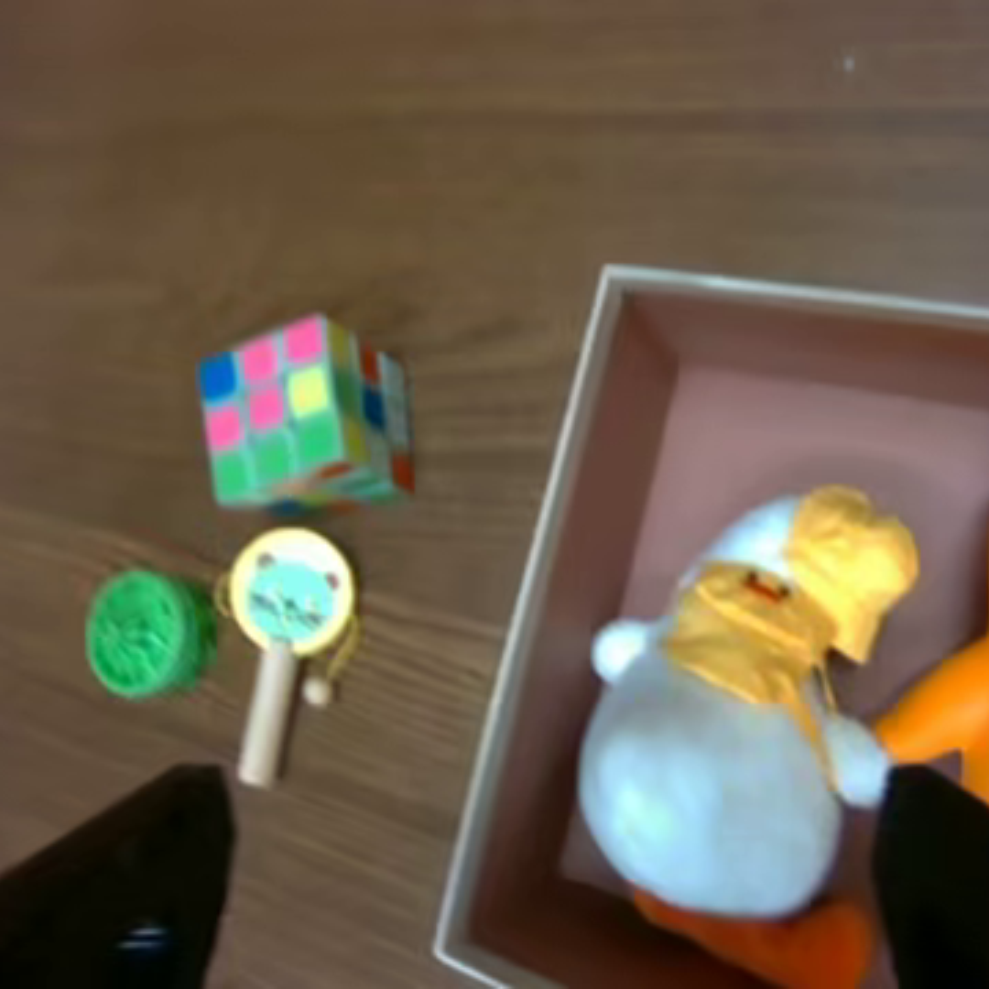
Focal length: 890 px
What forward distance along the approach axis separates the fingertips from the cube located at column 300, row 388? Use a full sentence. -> In the gripper's forward direction, the gap from the tips to the cube located at column 300, row 388 measures 233 mm.
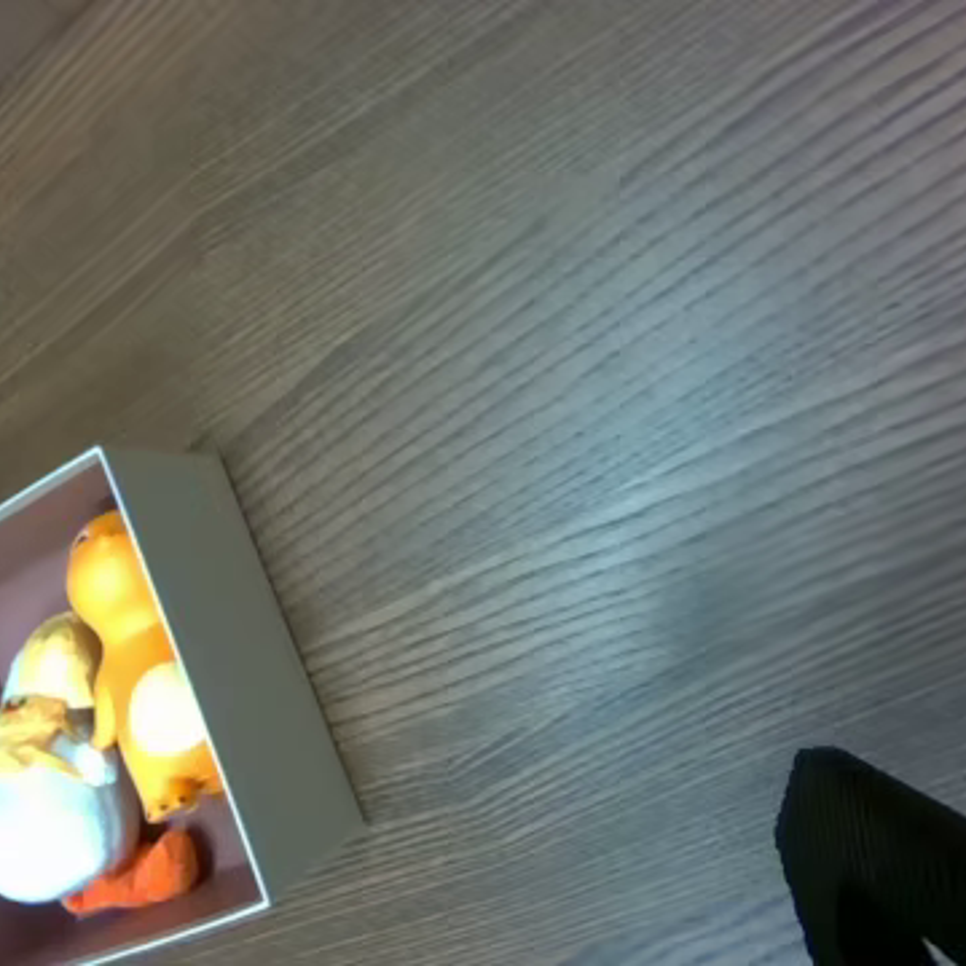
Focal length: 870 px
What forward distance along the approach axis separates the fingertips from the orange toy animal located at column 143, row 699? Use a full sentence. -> In the gripper's forward direction, the gap from the tips to the orange toy animal located at column 143, row 699 measures 226 mm.
